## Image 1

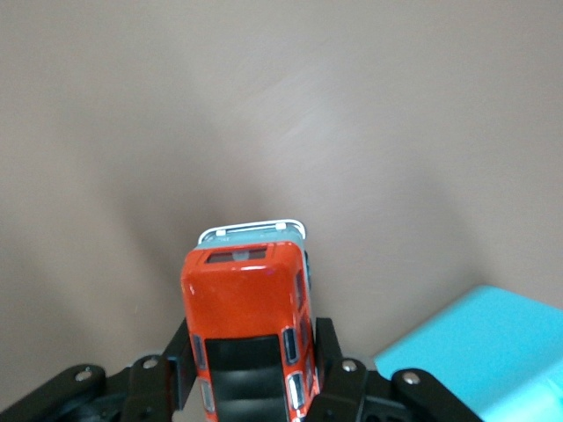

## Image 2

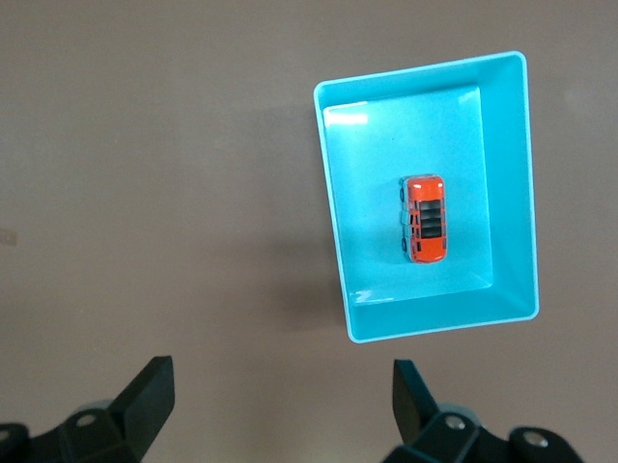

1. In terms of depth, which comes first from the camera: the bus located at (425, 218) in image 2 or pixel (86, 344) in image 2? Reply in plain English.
Closer: the bus located at (425, 218) in image 2
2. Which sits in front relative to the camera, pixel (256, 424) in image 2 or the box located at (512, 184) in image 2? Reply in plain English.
The box located at (512, 184) in image 2 is nearer.
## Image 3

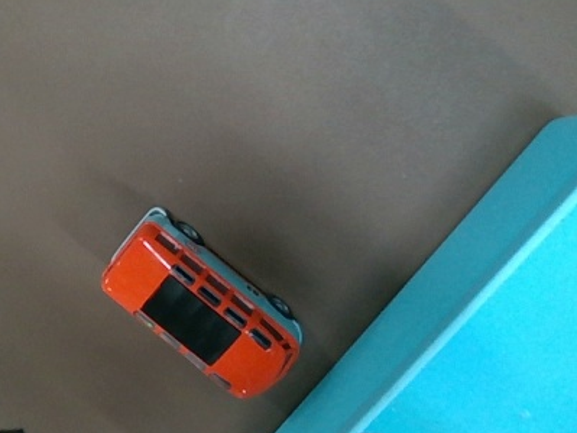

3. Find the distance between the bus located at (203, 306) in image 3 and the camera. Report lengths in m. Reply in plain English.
The depth is 0.297m.
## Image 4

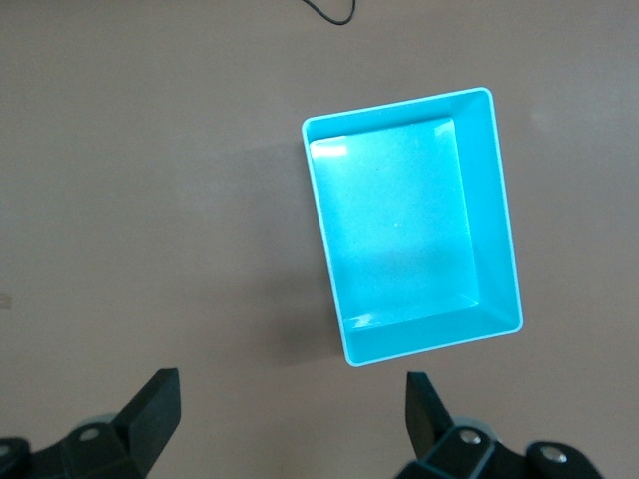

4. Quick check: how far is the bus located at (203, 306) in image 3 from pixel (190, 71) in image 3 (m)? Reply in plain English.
My estimate is 0.135m.
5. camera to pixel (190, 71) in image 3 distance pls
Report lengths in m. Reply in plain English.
Around 0.324m.
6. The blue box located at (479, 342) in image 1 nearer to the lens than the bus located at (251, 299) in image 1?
No
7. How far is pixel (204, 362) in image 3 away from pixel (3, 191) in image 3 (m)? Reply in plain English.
roughly 0.168m
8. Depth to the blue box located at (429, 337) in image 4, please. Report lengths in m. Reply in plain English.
It's roughly 0.530m from the lens.
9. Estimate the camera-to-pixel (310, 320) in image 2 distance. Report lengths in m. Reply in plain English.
Roughly 0.575m from the viewpoint.
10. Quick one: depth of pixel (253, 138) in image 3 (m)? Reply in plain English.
Roughly 0.331m.
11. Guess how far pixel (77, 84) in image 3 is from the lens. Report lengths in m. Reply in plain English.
About 0.325m from the camera.
